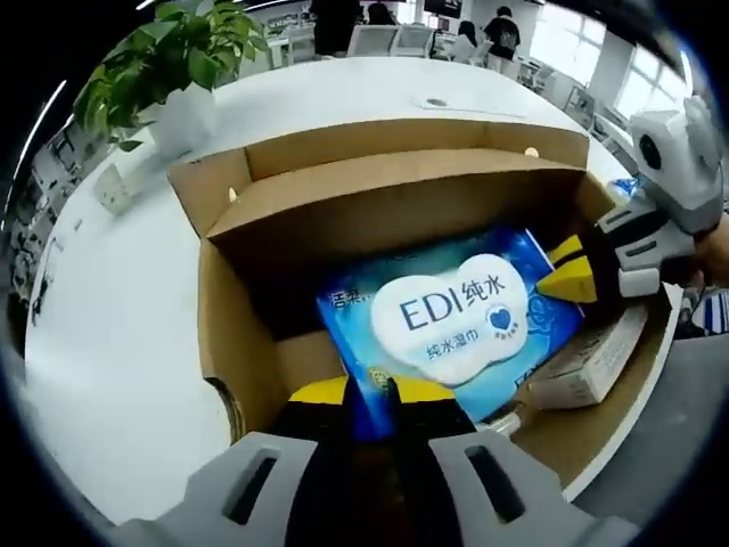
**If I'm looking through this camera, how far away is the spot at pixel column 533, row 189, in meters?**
~0.140 m

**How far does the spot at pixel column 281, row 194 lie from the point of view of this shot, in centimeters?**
~12.8 cm

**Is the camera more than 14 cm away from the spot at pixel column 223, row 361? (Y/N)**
N

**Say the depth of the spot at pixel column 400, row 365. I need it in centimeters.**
~11.9 cm

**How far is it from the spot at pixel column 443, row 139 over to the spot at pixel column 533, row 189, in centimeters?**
~14.7 cm

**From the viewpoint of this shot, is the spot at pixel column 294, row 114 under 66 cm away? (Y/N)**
Y

